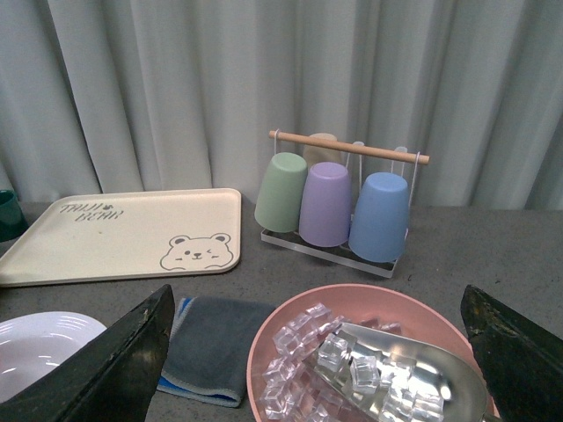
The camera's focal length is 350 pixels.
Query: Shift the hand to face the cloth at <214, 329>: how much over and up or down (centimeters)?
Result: Left: 9.2 cm and down: 26.9 cm
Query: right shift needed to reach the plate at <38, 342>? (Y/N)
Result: N
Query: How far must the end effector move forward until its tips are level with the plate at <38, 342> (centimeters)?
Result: 20.1 cm
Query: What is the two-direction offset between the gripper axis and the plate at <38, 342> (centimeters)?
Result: Left: 29.4 cm and down: 26.3 cm
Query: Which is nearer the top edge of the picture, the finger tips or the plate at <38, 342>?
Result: The finger tips
